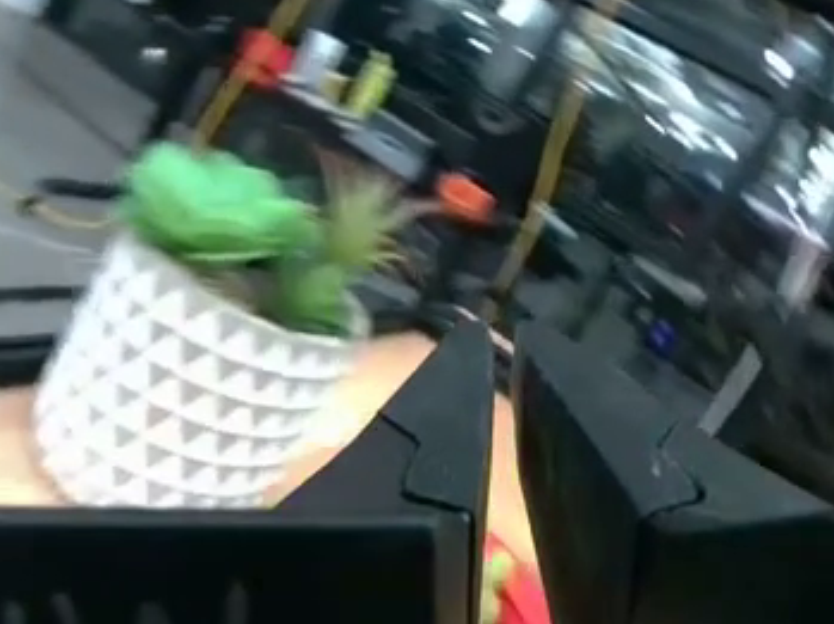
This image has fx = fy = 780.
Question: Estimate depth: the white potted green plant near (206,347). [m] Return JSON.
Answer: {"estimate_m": 0.351}

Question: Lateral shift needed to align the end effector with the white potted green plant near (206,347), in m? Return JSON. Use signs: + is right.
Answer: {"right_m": -0.109}

